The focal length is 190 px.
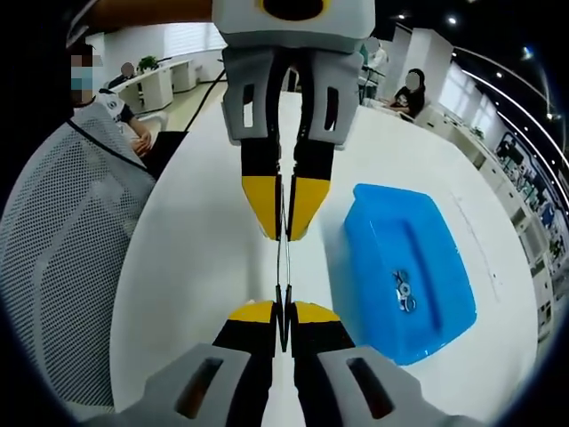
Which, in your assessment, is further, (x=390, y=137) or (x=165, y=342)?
(x=390, y=137)

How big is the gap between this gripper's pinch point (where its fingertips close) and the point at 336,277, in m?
0.061

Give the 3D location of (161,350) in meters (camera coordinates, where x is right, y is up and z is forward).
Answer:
(-0.104, -0.112, 0.100)

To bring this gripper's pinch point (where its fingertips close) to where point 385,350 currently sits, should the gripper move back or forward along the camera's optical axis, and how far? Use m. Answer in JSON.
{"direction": "back", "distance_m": 0.026}

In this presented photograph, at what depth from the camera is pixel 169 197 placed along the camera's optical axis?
0.662 ft

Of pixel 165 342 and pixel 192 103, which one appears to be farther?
pixel 192 103

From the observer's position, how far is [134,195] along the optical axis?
18.5 cm

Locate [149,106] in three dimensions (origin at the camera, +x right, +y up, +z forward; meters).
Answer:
(-2.367, 1.913, 2.178)

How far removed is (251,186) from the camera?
0.107 m

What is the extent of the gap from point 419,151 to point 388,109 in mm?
1687

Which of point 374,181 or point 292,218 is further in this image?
point 374,181

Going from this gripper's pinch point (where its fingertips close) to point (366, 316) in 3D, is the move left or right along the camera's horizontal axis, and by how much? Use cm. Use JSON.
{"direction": "right", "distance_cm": 6.6}

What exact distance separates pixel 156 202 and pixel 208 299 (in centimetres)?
14.1

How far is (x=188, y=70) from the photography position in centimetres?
249.6

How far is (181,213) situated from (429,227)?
11.69 inches

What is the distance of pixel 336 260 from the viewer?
0.591 feet

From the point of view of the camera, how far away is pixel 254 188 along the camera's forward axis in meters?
0.107

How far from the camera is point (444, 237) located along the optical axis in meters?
0.159

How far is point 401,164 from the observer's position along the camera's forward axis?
335 mm

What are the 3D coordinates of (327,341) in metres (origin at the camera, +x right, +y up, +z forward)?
(0.017, -0.050, 0.063)

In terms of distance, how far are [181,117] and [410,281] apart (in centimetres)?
278.0

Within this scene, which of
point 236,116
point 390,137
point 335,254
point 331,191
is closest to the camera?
point 236,116

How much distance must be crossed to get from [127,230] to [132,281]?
0.084 meters

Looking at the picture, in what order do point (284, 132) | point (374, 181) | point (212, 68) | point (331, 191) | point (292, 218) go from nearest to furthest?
1. point (292, 218)
2. point (331, 191)
3. point (374, 181)
4. point (284, 132)
5. point (212, 68)

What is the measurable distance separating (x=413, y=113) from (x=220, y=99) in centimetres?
215.0

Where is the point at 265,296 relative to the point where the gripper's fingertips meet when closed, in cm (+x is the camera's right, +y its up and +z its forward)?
(-2.2, -0.6, 2.4)

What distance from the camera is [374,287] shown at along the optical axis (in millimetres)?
133
